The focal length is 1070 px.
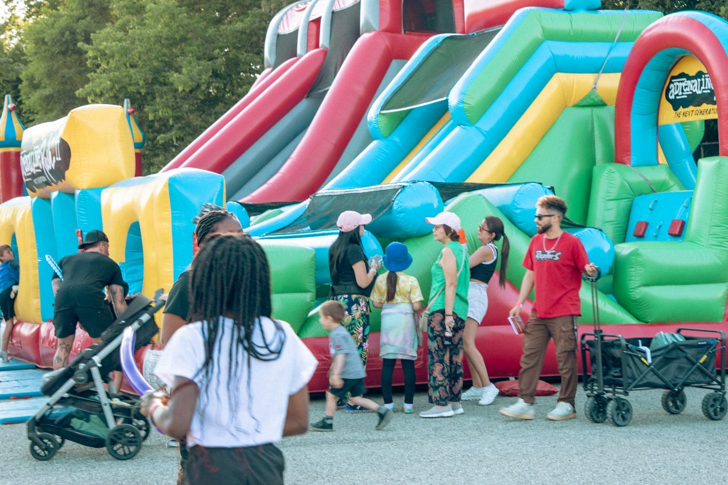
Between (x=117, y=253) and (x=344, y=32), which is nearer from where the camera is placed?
(x=117, y=253)

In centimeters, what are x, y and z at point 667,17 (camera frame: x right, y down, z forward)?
(298, -222, 1030)

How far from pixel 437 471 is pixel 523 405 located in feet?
5.37

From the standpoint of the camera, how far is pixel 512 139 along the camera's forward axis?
11061 millimetres

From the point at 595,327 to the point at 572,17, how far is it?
5.48 meters

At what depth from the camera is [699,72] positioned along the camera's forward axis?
10.4m

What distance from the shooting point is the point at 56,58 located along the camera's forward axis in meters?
31.2

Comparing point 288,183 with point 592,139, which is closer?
point 592,139

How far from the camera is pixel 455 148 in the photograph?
36.0 ft

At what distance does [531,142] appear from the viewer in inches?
436

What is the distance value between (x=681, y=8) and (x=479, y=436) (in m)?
15.8

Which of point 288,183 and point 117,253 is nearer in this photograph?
point 117,253

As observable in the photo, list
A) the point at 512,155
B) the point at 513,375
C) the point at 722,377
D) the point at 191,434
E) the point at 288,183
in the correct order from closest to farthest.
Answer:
the point at 191,434, the point at 722,377, the point at 513,375, the point at 512,155, the point at 288,183

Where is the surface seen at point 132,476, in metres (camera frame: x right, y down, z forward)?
(-1.27, 1.29, 6.08)

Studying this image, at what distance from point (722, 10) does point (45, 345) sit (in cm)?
1307

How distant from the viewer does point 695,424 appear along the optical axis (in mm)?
6884

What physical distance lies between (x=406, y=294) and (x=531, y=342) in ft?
3.36

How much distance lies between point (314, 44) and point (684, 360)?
35.9 feet

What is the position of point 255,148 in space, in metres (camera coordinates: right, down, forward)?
(-1.55, -1.34, 15.48)

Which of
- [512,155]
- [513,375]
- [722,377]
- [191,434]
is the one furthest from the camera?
[512,155]

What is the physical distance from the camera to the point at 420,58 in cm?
1311

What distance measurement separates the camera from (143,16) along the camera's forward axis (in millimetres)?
26813

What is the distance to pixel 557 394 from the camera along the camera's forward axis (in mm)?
8322
